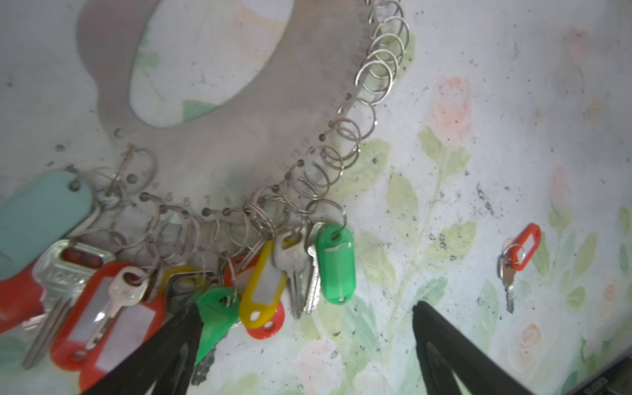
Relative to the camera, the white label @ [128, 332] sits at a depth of four inches.
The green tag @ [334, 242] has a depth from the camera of five inches.
